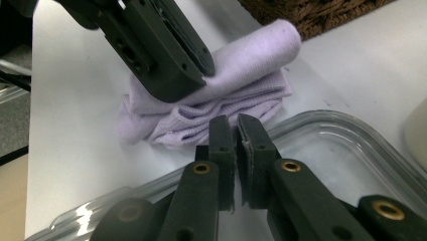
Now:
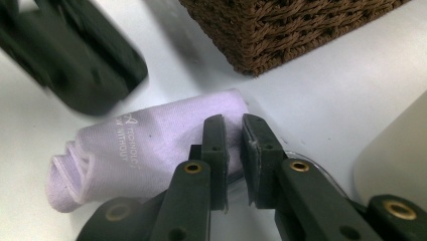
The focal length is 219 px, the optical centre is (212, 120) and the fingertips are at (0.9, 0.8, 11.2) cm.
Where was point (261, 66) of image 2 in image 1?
[302, 33]
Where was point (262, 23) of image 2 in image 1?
out of view
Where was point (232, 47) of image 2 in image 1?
[273, 14]
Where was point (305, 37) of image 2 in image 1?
[348, 4]
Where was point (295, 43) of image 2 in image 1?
[338, 10]
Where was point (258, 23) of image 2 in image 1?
out of view
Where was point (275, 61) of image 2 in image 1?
[316, 29]
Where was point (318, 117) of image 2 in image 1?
[362, 82]
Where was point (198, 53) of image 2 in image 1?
[235, 25]
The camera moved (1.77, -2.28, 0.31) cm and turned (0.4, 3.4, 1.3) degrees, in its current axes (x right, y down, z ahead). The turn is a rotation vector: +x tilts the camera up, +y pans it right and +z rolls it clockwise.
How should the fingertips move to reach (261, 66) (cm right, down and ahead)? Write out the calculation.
Same point in image 1: (302, 33)
Lens distortion: small
With the camera's turn undone = (302, 33) rotated by (-0.4, -3.4, -1.3) degrees = (285, 35)
Disparity in y = 35 − 66 = -31 px
Pixels from centre = 35 − 120 = -85 px
Depth = (focal length × move down − pixels from centre × move ahead) ÷ disparity = (219 × (-2.28) − (-85) × 0.31) ÷ (-31) = (-499.32 − (-26.35)) ÷ (-31) = -472.97 ÷ (-31) = 15.3 cm
Right of the camera = (x − centre x) × depth ÷ focal length = (261 − 212) × 15.3 ÷ 219 = 3.4 cm
Down from the camera = (y − centre y) × depth ÷ focal length = (66 − 120) × 15.3 ÷ 219 = -3.8 cm
Offset = (right, down, depth) − fingertips = (3.4, -3.8, 15.3) − (0.9, 0.8, 11.2) = (2.5, -4.6, 4.1) cm
Would the fingertips close on that exact spot? no
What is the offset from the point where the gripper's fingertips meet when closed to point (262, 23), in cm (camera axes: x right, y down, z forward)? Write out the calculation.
Same point in image 1: out of view, so can't triangulate
Estimated depth ≈ 12.2 cm
Right of the camera = (x − centre x) × depth ÷ focal length = (262 − 212) × 12.2 ÷ 219 = 2.8 cm
Down from the camera = (y − centre y) × depth ÷ focal length = (23 − 120) × 12.2 ÷ 219 = -5.4 cm
Offset = (right, down, depth) − fingertips = (2.8, -5.4, 12.2) − (0.9, 0.8, 11.2) = (1.9, -6.2, 1.0) cm
Would the fingertips close on that exact spot? no
